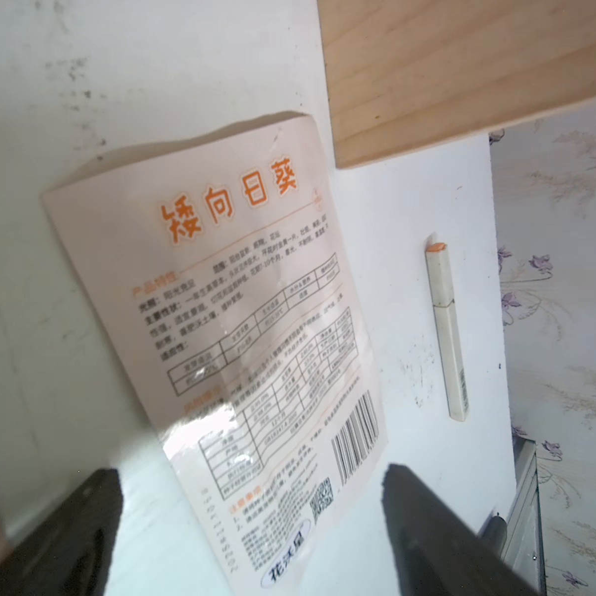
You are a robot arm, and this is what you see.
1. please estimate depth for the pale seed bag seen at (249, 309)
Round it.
13 cm.
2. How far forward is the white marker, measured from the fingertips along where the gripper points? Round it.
13 cm.
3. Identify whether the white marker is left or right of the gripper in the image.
Right.
